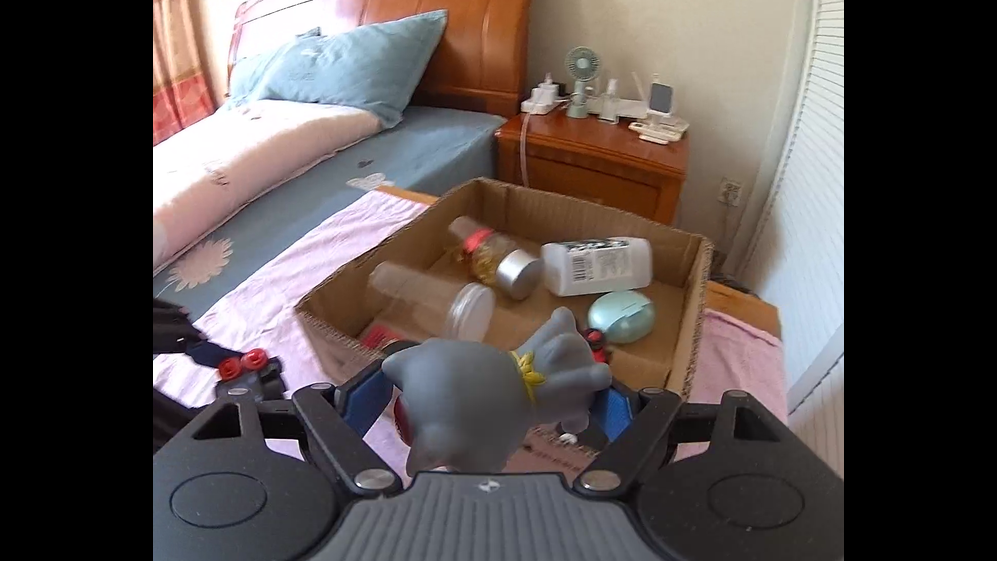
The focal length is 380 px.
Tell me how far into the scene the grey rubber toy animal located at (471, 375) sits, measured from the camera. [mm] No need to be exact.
103

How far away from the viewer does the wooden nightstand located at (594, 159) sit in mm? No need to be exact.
842

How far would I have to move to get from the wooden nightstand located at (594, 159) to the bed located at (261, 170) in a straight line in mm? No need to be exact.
743

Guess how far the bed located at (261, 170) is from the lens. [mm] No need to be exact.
661

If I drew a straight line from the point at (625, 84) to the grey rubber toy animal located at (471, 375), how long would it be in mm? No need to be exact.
1195

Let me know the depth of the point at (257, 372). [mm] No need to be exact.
198

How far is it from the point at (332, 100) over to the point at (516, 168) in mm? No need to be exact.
572

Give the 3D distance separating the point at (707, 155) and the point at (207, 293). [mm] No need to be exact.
1339

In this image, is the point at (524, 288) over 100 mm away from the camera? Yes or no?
yes

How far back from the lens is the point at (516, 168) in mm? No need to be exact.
949

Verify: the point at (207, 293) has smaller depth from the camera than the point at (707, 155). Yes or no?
yes

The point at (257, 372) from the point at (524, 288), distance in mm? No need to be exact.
220

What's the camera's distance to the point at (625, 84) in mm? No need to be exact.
1033

